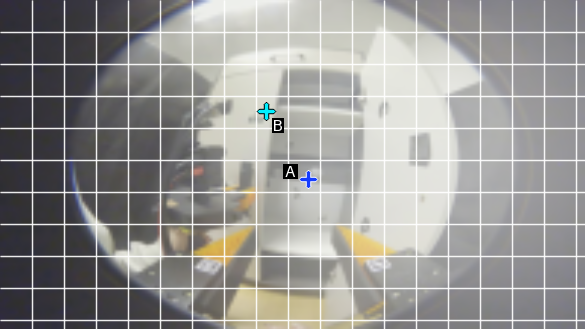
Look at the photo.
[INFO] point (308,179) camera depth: 64.7 cm
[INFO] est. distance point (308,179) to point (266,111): 40.2 cm
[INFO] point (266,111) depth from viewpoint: 33.9 cm
